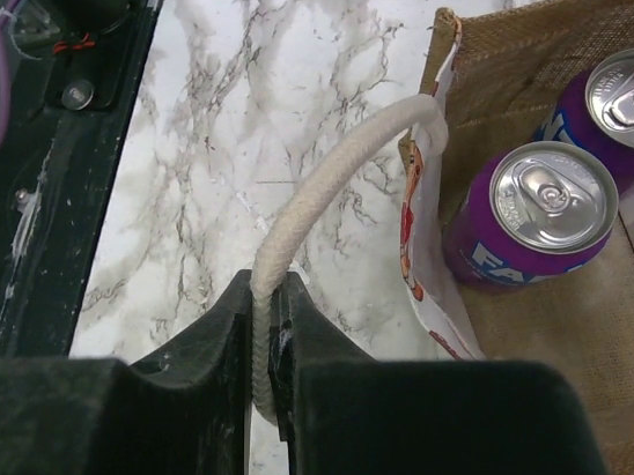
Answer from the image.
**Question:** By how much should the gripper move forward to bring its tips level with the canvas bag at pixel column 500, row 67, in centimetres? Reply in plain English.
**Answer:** Ignoring sideways offset, the canvas bag at pixel column 500, row 67 is ahead of the fingertips along the gripper's axis by 13.1 centimetres.

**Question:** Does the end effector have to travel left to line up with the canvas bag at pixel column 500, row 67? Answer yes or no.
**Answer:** No

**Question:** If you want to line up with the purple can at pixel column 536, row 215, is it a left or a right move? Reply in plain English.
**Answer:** Relative to the gripper, the purple can at pixel column 536, row 215 is on the right.

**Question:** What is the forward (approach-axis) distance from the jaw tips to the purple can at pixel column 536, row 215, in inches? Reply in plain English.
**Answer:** Projected onto the approach axis, the distance from the fingertips to the purple can at pixel column 536, row 215 comes to 2.0 inches.

